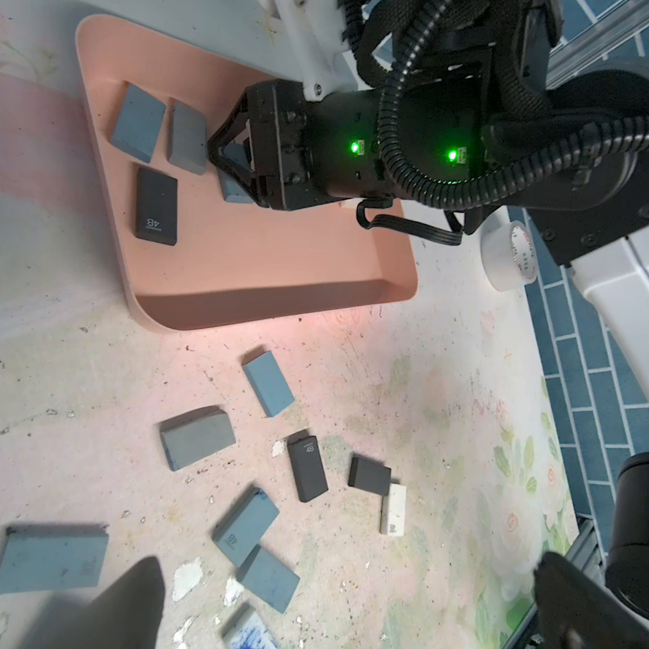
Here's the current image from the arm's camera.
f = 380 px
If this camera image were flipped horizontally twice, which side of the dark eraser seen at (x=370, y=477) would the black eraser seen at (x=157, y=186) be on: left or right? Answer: Left
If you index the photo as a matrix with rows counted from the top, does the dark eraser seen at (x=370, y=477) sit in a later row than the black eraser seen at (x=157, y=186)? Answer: Yes
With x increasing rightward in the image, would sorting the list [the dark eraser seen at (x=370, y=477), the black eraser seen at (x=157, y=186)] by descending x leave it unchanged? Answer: Yes
